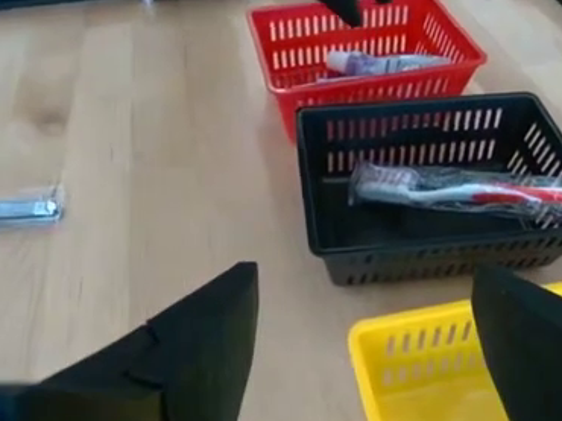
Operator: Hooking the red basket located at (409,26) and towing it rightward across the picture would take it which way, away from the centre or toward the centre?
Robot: Away from the centre.
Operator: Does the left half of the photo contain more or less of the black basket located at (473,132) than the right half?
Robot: Less.
